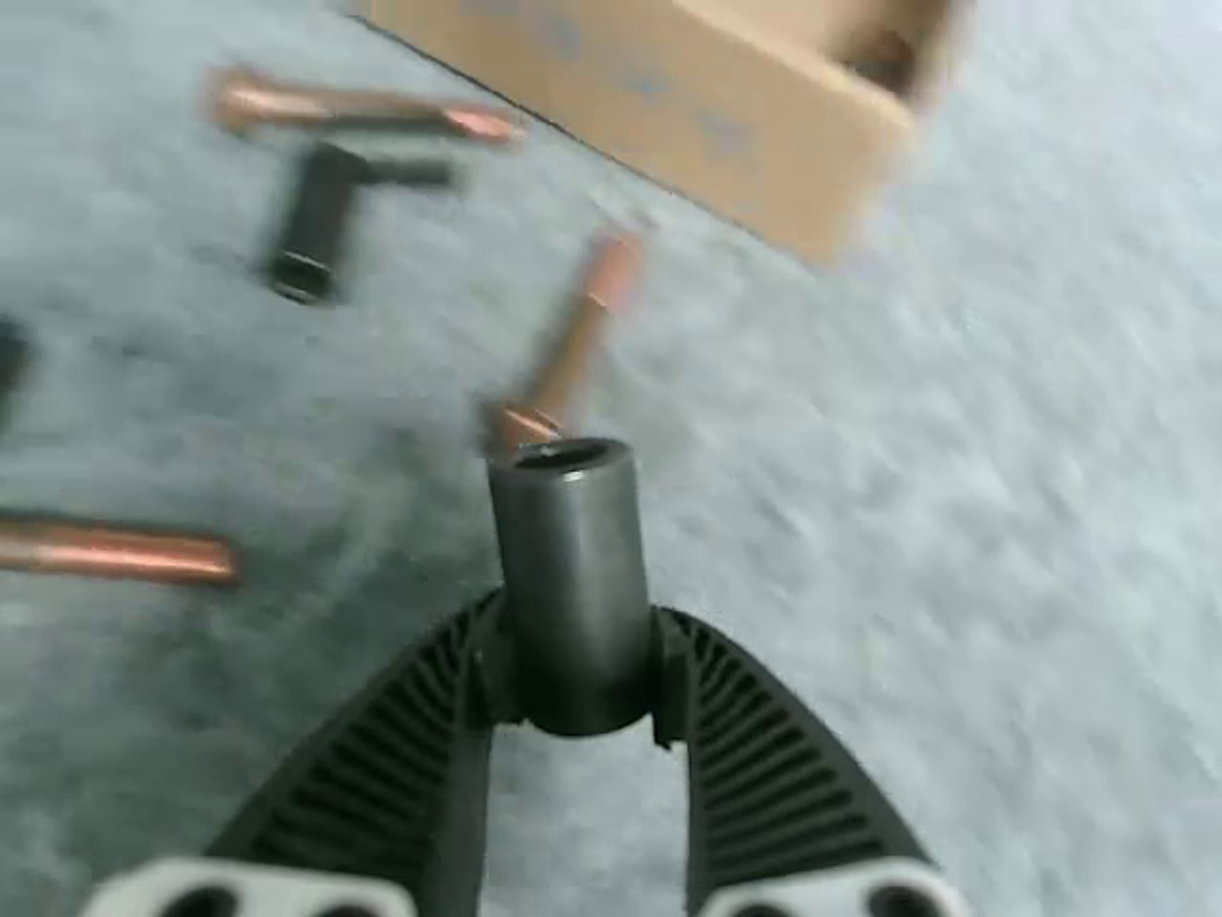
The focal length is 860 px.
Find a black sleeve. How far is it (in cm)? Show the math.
Location: (571, 554)
Endpoints: (505, 596), (646, 577)
Span in pixels = sqrt((646 - 505)^2 + (596 - 577)^2) = 142 px
Physical span: about 1.8 cm
Depth = focal length * physical span / span in pixels = 860 * 1.8 / 142 = 10.9 cm
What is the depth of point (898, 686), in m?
0.184
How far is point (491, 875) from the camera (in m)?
0.152
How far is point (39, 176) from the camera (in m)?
0.198
